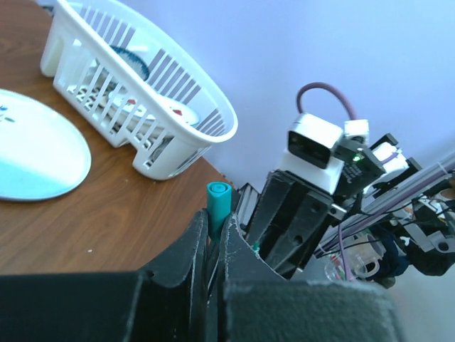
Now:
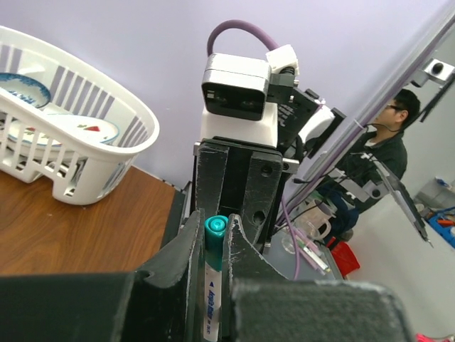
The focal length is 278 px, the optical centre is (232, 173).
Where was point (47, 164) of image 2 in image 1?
[136, 135]
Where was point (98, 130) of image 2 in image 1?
[181, 113]
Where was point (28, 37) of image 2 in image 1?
[143, 19]
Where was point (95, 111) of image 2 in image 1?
[180, 96]
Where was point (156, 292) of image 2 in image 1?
on the gripper
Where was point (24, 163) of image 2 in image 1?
[115, 129]
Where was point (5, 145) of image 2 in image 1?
[107, 111]
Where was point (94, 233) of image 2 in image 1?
[159, 208]
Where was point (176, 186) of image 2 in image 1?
[234, 184]
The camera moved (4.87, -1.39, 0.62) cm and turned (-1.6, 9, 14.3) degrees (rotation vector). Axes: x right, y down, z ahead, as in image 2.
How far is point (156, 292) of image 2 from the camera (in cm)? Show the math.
In image 1: it moves with the camera, so can't triangulate
Estimated depth ≈ 4.0 cm
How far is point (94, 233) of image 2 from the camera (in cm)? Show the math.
In image 1: (159, 208)
Lens distortion: small
Corrected for the turn = (159, 208) rotated by (1.6, -9, -14.3) degrees = (122, 225)
Disparity in x = 122 - 94 = 28 px
Pixels from centre = 122 - 232 = -110 px
Depth = (focal length * move right - pixels from centre * move ahead) / disparity = (278 * 4.87 - (-110) * 0.62) / 28 = (1353.86 - (-68.2)) / 28 = 1422.06 / 28 = 50.8 cm
